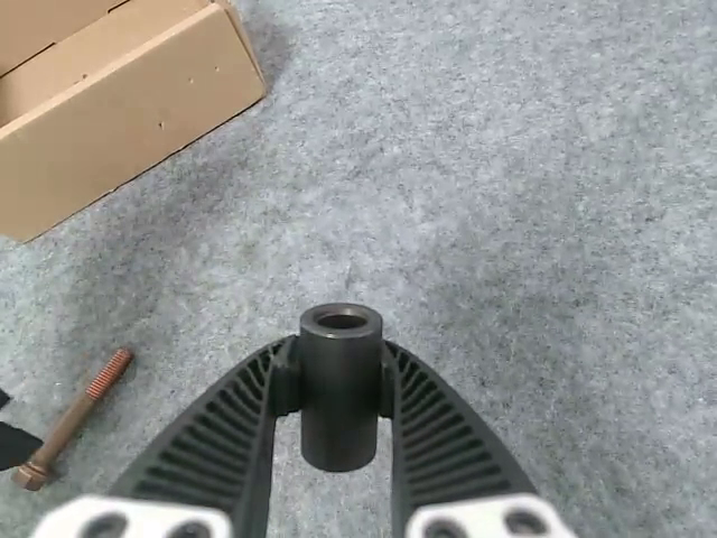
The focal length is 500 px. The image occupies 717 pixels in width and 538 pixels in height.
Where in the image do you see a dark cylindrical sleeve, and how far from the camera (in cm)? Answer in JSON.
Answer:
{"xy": [338, 387], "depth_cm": 12.0}

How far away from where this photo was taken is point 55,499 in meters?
0.242

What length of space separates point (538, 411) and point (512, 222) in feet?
0.310

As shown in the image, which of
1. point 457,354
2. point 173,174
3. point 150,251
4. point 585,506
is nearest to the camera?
point 585,506

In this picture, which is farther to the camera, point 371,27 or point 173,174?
point 371,27

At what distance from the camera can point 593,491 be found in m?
0.199

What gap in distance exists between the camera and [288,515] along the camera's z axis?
8.60 inches

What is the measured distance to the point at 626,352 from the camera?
0.220 metres

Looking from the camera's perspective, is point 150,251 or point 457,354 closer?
point 457,354

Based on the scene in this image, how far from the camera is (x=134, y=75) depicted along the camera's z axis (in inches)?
10.99

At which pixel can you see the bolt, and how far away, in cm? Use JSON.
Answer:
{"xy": [73, 420], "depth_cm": 24.8}

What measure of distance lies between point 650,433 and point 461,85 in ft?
0.695

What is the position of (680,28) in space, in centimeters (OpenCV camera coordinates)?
(18.0, -13.9, 29.1)

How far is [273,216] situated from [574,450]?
0.192 metres

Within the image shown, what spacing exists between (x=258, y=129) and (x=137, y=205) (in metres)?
0.089

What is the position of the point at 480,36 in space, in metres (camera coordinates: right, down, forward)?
(0.070, -0.147, 0.321)

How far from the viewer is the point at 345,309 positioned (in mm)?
135

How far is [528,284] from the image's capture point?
0.793 ft

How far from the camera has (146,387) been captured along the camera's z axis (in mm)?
259
